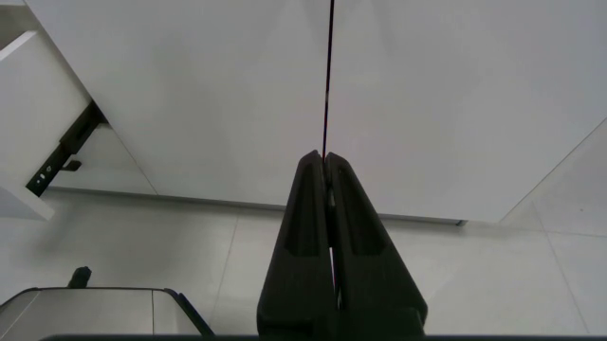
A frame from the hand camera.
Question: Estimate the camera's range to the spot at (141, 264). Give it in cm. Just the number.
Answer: 70.5

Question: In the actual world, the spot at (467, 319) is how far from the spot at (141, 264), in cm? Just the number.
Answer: 70.4

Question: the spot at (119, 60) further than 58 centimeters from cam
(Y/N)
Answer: N

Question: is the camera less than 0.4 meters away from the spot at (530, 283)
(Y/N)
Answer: N

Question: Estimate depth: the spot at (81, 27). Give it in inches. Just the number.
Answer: 15.4

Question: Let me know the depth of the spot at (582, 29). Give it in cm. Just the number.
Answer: 31.5

